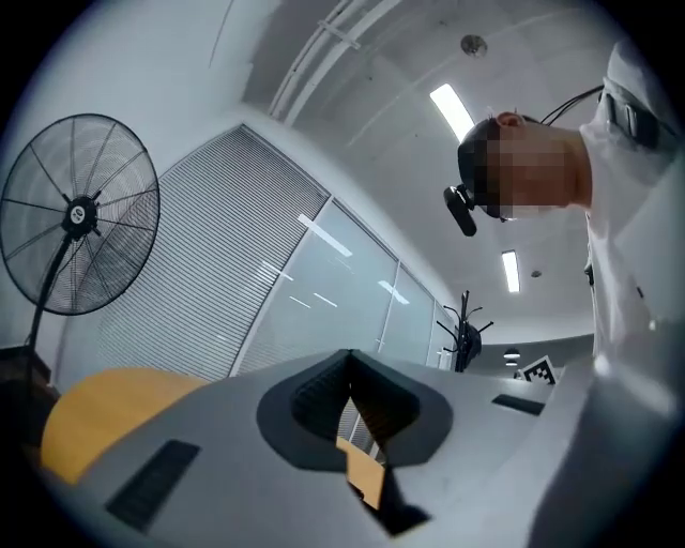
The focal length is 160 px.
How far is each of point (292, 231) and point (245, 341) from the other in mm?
810

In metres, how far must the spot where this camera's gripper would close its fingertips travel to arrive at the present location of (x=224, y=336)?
0.996

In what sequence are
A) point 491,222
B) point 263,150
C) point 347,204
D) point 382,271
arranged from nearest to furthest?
point 263,150
point 347,204
point 382,271
point 491,222

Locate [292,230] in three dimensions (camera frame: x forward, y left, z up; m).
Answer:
(1.151, 0.390, 0.312)

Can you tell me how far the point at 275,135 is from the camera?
116.5 cm

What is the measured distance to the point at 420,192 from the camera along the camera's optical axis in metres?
2.135

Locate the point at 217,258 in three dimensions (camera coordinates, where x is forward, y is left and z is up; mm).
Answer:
(809, 753, 82)

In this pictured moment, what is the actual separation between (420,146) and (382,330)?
7.698ft

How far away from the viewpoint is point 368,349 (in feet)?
4.535

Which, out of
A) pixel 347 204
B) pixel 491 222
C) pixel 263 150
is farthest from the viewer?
pixel 491 222

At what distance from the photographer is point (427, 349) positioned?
6.595ft

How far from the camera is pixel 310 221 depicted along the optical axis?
4.149 feet

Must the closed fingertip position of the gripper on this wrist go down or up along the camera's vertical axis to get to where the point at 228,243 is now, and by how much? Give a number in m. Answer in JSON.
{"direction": "up", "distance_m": 0.231}

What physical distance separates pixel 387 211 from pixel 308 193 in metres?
1.148

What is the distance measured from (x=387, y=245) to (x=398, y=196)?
1.008 m

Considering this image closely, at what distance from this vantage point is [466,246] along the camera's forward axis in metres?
2.456

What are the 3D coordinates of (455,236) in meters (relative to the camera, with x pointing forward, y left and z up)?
(2.410, -1.887, 0.622)

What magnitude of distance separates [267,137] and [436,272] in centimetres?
302.2

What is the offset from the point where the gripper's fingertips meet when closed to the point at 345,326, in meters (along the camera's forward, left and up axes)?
(1.166, 0.007, -0.395)

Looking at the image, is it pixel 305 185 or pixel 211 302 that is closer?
pixel 211 302

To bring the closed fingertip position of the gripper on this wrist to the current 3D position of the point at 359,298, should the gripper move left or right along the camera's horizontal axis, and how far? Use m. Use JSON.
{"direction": "right", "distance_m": 0.118}

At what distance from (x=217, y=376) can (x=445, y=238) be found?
3.287m

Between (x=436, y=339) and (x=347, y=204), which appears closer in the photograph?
(x=347, y=204)

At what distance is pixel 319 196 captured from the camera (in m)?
1.368

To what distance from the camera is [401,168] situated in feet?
6.500

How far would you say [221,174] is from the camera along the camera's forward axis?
2.823ft

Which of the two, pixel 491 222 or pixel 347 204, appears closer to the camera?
pixel 347 204
